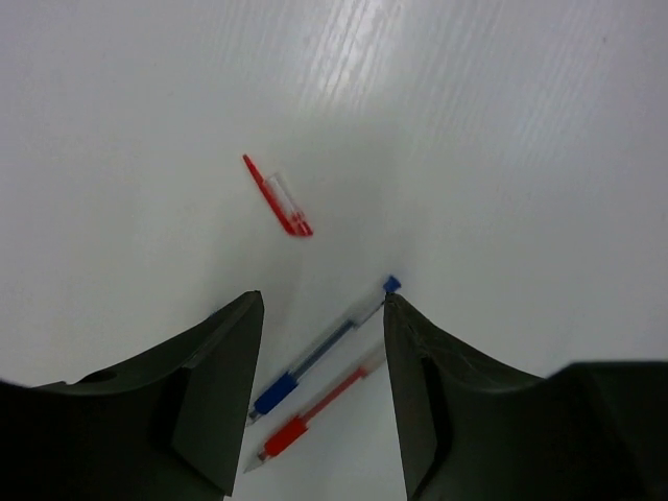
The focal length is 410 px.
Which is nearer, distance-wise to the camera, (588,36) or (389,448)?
(588,36)

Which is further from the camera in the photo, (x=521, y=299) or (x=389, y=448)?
(x=389, y=448)

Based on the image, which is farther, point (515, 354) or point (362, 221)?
point (515, 354)

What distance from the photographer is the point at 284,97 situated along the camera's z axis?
0.197m

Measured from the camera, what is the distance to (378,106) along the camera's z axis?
198mm

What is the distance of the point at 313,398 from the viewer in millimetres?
245

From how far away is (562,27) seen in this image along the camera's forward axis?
0.188 metres

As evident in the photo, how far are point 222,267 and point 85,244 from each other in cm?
7.4

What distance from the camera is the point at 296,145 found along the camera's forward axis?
0.203 metres

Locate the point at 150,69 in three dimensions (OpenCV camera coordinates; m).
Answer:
(-0.089, -0.086, 0.193)

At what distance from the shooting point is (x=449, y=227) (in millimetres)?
216

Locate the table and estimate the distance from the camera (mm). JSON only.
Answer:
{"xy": [522, 125], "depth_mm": 201}

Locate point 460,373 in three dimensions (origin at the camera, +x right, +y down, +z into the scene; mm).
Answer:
(23, 23, 76)

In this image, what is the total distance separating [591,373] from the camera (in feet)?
0.112

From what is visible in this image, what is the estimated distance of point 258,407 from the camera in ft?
0.789

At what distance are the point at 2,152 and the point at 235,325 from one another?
0.600 feet

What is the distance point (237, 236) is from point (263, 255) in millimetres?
17

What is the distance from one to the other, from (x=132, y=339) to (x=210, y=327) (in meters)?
0.156
